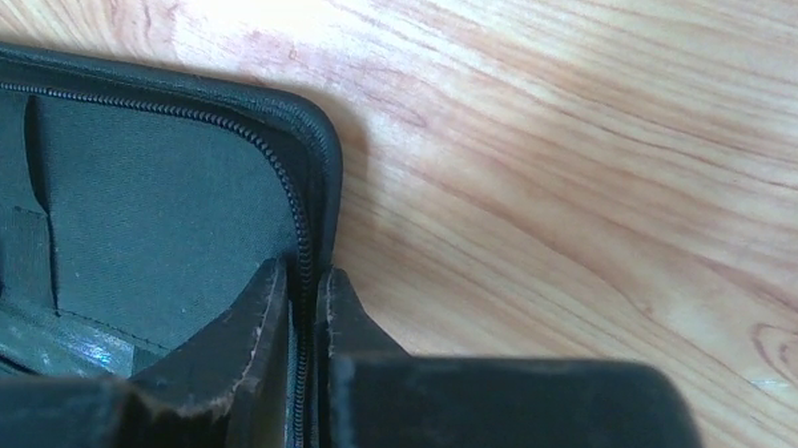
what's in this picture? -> a dark zippered case lies open on a wood-grain surface, with black gripper fingers at its zipper edge.
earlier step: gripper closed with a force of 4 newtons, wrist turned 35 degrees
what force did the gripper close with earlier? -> it closed with a force of 4 newtons.
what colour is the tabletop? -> light brown
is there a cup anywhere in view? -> no, there isn't
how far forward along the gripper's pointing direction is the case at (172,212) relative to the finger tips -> The case at (172,212): 20 mm.
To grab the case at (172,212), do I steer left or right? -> My answer: left.
